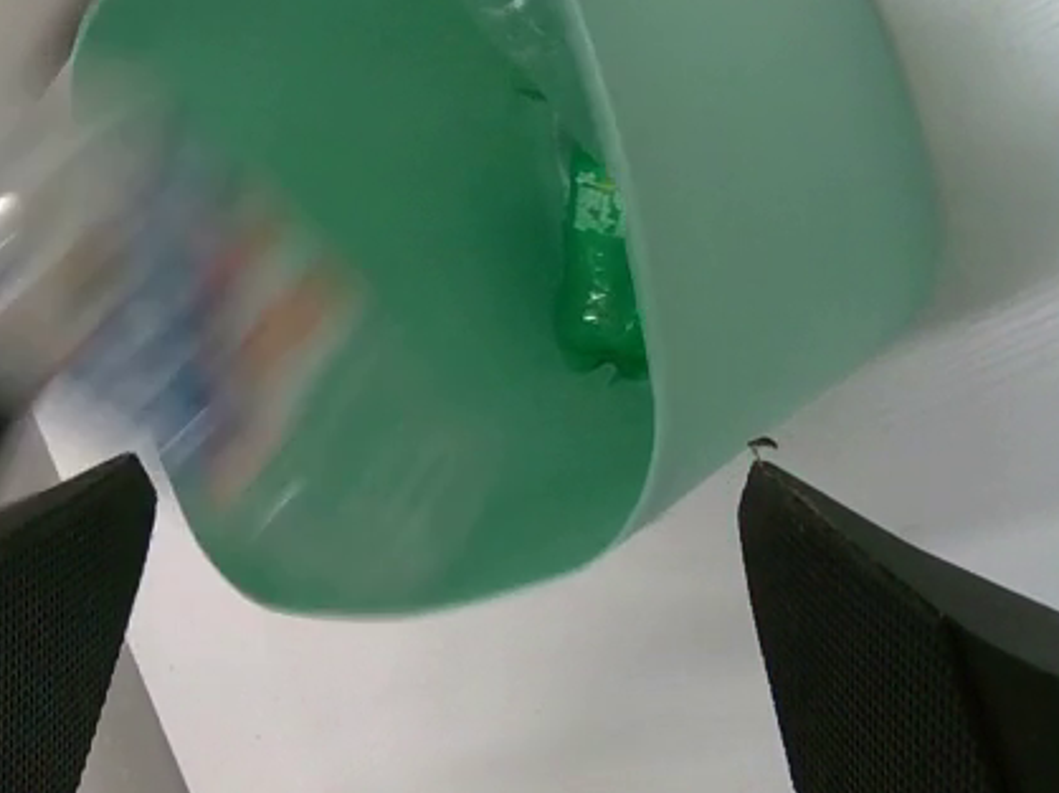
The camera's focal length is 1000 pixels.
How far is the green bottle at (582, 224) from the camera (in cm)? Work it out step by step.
Physical size: about 10.8 cm
Edges: (570, 145), (603, 363)
Size in the image = sqrt((603 - 570)^2 + (363 - 145)^2) = 220 px
Depth = focal length * physical size / size in the image = 1000 * 10.8 / 220 = 49.1 cm
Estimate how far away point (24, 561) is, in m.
0.109
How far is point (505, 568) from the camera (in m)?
0.259
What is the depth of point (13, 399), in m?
0.282
